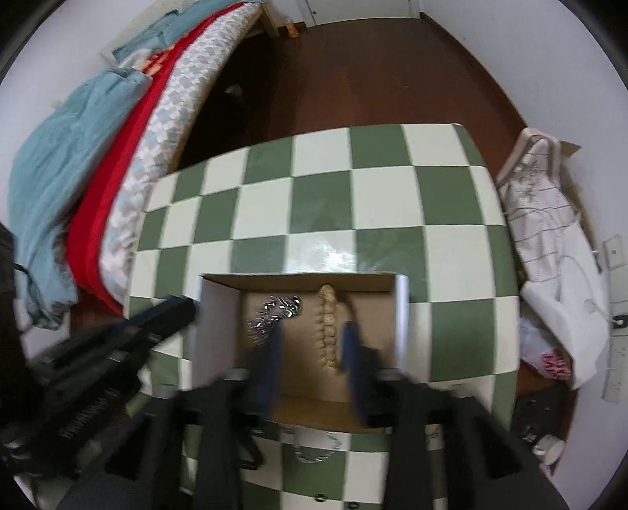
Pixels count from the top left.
pixel (300,59) z distance from camera	1076 millimetres.
camera depth of pixel (160,137)	450 millimetres.
est. distance pixel (160,137) to pixel (190,203)	307 millimetres.
